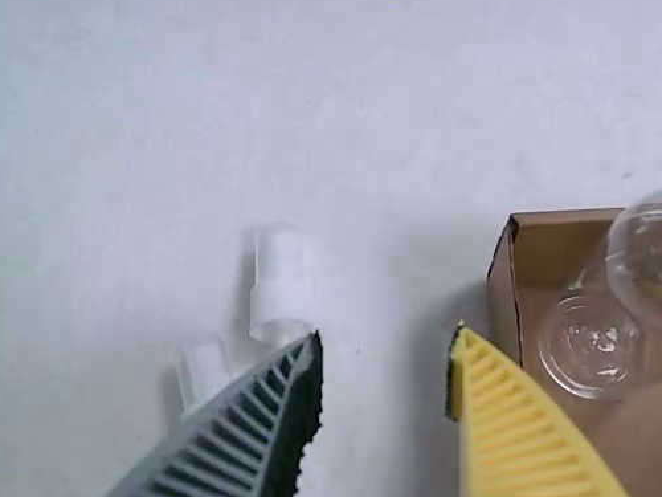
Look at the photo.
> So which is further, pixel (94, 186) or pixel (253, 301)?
pixel (94, 186)
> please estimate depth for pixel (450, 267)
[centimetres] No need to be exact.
around 23 cm
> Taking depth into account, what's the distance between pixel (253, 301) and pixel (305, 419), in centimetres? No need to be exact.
around 10 cm
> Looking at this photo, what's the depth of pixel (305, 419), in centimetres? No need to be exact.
around 12 cm
